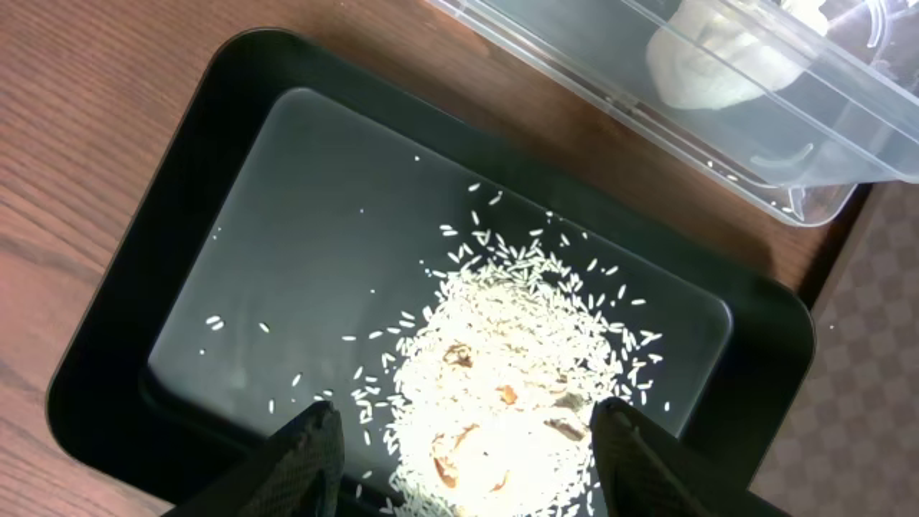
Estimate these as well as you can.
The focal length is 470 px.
end effector lateral offset to the black tray seen at column 161, row 422 - Left: 0.139m.
the black tray seen at column 161, row 422 along-axis offset from fingertips - 0.087m.
